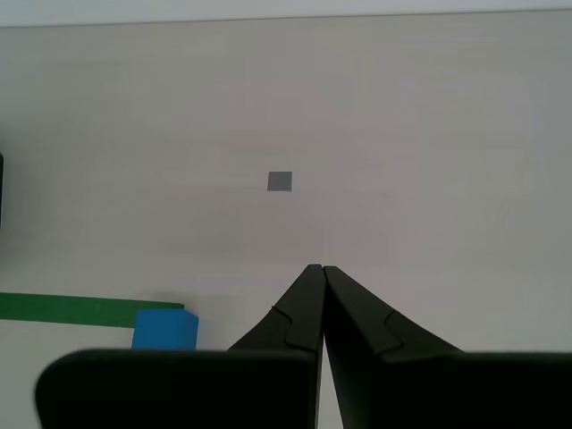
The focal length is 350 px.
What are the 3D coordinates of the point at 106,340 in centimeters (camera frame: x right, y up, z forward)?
(-16.9, -11.4, 31.4)

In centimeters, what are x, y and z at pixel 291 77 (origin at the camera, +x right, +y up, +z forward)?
(0.0, 17.6, 43.9)

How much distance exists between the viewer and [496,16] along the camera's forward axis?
0.46m

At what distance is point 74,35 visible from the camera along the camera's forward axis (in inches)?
20.29

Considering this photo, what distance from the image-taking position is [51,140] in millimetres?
425

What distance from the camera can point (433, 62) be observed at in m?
0.43

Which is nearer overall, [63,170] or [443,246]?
[443,246]

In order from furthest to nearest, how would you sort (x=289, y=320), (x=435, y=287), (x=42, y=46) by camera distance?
(x=42, y=46) → (x=435, y=287) → (x=289, y=320)

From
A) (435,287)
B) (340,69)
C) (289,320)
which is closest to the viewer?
(289,320)

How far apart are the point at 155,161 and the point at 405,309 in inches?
12.13

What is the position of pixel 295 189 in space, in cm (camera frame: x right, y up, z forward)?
(0.4, 2.8, 36.4)

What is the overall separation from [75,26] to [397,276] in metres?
0.59

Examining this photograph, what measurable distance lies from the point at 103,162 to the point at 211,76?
17.3 cm

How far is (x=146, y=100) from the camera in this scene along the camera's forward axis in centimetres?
44.1

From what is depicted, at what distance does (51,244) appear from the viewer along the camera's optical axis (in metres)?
0.36

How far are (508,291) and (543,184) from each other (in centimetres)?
12.4

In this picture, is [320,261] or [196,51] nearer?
[320,261]

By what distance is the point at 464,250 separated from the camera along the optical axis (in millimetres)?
321

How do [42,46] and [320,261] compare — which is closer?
[320,261]

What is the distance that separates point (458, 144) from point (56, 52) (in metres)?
0.56

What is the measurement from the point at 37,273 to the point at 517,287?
460 mm

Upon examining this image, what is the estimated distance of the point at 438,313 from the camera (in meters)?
0.30

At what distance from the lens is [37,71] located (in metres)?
0.48
